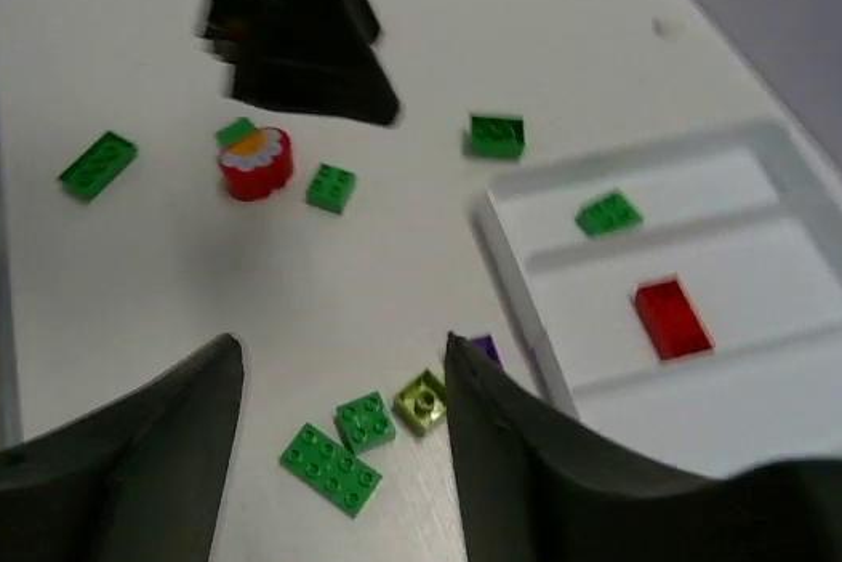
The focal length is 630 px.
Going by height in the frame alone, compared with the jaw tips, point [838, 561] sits lower.
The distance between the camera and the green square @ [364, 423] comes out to 418 millimeters.
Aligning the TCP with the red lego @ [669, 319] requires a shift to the right.
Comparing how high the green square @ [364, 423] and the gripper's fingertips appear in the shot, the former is lower.
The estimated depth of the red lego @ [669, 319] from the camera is 448 millimeters.
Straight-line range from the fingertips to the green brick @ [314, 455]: 285 millimeters.
